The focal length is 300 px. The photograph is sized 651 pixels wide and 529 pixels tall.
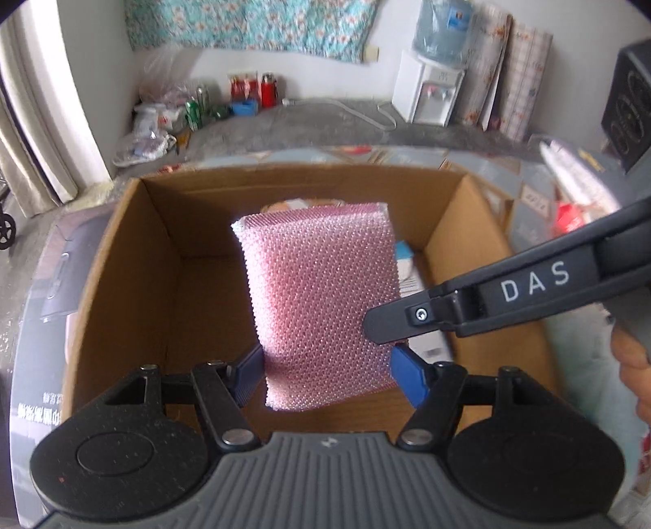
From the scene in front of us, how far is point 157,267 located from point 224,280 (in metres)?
0.07

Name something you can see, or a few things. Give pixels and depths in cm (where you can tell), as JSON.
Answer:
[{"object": "open cardboard box", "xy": [134, 260], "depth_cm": 20.6}, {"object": "water dispenser", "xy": [431, 77]}, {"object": "pink mesh sponge", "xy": [321, 301]}]

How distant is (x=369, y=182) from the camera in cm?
25.5

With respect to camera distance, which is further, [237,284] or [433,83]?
[433,83]

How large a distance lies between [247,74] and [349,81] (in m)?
0.56

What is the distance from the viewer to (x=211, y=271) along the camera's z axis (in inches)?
11.82

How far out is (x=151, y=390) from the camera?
74 mm

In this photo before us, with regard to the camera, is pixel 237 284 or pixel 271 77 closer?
pixel 237 284

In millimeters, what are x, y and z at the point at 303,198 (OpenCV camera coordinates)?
(-22, -71, 264)

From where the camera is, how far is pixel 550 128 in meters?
1.64

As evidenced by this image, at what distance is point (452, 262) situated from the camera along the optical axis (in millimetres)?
266

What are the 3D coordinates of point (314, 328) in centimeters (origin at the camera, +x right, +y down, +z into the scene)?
(-0.7, 2.3, 14.2)

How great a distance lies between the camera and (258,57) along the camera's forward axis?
124.6cm

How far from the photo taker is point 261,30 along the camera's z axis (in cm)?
110.8

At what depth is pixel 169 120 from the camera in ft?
3.86

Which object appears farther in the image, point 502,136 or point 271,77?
point 502,136

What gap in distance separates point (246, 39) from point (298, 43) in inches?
10.44

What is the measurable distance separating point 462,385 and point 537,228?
0.44 m
